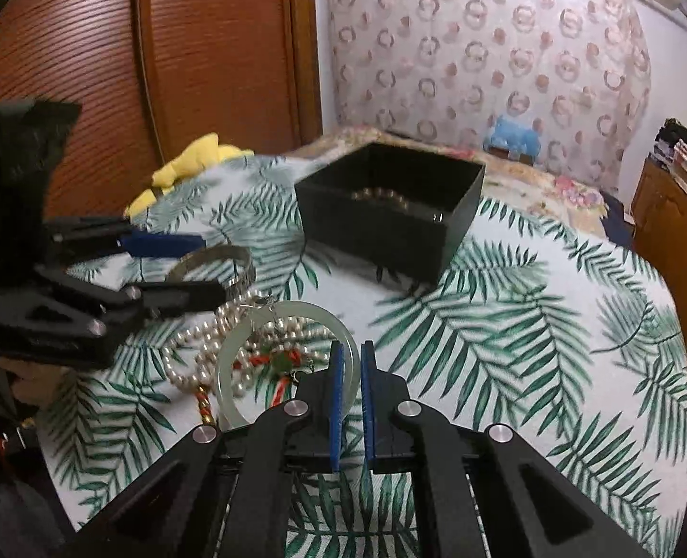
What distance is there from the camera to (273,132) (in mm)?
1203

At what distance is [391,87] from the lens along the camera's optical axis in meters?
1.784

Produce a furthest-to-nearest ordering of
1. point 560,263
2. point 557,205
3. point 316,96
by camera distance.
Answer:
point 316,96
point 557,205
point 560,263

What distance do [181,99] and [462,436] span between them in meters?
1.118

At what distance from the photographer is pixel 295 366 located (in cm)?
17.0

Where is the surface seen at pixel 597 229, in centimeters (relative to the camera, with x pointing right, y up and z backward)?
(91.6, 17.9, -75.6)

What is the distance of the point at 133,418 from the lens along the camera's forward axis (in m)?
0.143

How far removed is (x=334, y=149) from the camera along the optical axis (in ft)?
3.954

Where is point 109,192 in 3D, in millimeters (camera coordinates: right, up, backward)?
(-757, 275, -692)

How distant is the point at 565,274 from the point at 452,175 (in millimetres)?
146

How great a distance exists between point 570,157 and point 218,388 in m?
2.157

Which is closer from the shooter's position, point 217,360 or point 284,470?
point 284,470

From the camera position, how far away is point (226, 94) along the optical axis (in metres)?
0.905

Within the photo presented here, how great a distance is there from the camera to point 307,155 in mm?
1140

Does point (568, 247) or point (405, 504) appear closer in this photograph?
point (405, 504)

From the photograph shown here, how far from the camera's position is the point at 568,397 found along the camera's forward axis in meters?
0.132

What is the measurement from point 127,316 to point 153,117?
3.163 feet

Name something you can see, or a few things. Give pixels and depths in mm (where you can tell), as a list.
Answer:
- pale jade bangle (239, 343)
- green pendant (284, 362): 170 mm
